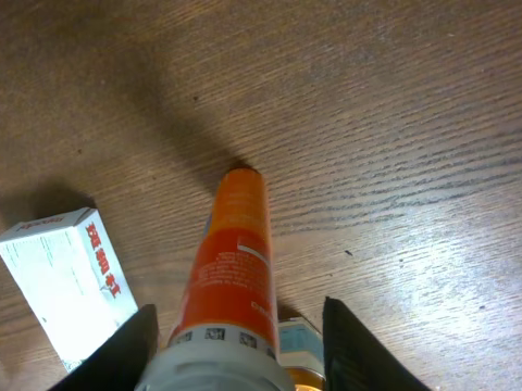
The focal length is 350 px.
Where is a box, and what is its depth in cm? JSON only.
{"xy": [53, 249], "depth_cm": 18.7}
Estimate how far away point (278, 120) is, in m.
0.184
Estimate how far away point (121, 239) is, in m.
0.216
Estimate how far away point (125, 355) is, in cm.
6.8
